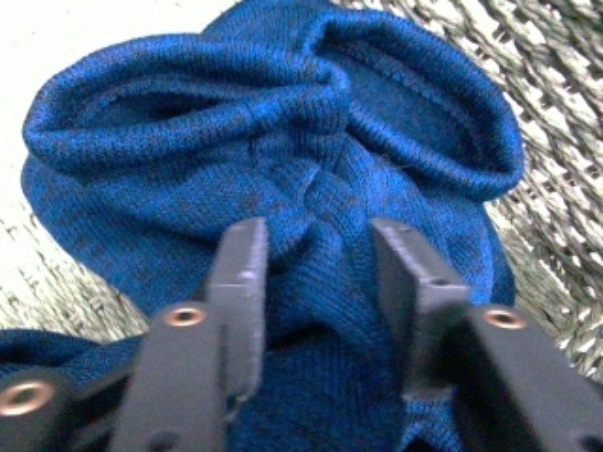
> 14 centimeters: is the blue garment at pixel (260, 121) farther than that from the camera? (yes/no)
No.
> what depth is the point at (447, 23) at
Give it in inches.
5.9 inches.
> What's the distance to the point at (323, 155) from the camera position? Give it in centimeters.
10.4 centimeters.
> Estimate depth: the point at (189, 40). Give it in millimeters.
97 millimeters.
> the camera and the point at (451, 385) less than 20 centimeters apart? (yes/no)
Yes.
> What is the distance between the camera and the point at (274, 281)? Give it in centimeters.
9.1 centimeters.
